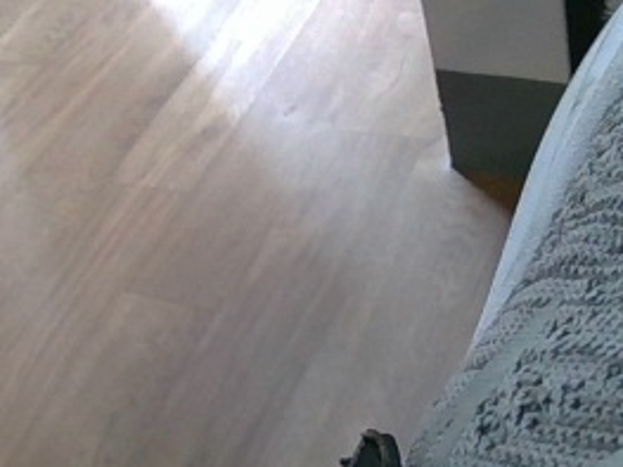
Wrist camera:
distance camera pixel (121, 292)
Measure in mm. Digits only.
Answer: 924
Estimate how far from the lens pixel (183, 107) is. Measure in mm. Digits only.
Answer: 1110
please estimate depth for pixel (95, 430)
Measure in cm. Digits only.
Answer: 81.4
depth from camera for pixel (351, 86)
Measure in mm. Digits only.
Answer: 1051
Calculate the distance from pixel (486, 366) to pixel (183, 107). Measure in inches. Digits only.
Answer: 40.8
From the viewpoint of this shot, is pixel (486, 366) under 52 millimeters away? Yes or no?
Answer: No
